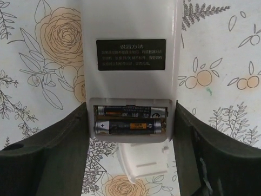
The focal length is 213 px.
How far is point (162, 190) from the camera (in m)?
0.198
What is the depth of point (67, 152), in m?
0.092
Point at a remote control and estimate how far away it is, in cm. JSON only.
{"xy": [131, 13], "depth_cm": 10.6}
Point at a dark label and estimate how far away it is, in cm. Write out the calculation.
Position in the image: (130, 53)
Opposite edges: (97, 54), (165, 54)
Apparent size = 165 - 97 = 68 px
True size ≈ 3.6 cm
Distance = focal length * true size / apparent size = 213 * 3.6 / 68 = 11.3 cm
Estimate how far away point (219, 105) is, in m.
0.162
